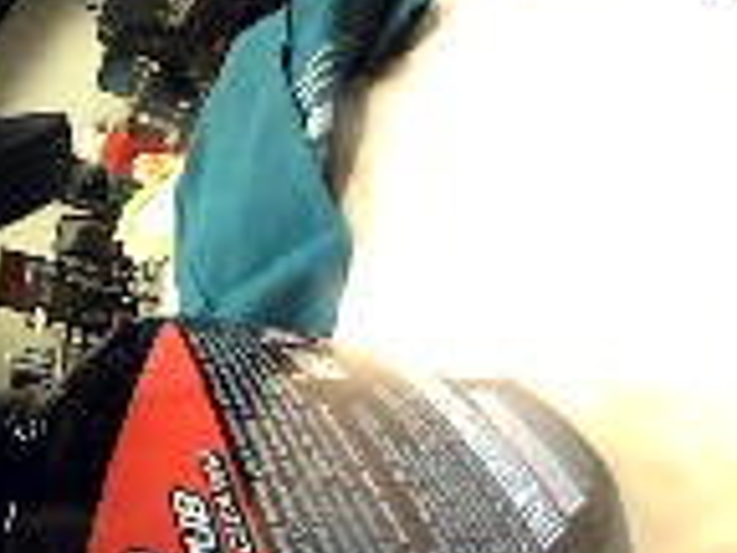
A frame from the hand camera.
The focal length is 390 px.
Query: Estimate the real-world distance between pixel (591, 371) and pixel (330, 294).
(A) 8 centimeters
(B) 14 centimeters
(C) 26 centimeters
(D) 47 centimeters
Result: (B) 14 centimeters
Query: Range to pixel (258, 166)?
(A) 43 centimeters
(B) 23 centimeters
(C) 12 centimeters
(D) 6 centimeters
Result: (B) 23 centimeters
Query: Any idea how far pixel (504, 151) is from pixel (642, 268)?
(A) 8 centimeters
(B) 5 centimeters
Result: (A) 8 centimeters
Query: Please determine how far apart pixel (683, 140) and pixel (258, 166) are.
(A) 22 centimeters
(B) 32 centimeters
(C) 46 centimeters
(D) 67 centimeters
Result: (A) 22 centimeters
